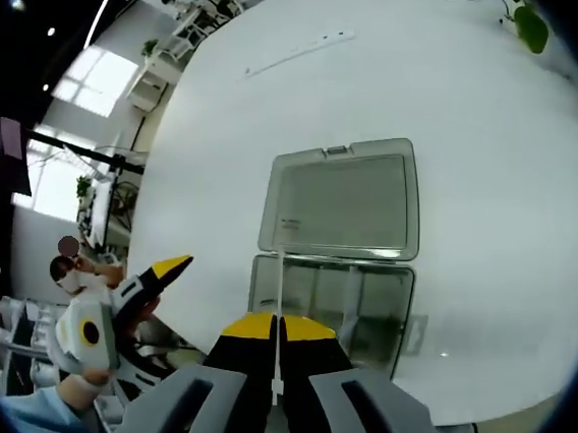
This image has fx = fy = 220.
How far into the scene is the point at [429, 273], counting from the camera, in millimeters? 168 mm
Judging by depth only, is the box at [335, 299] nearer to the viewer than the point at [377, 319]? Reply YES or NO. NO
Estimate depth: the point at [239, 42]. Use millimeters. 497 mm
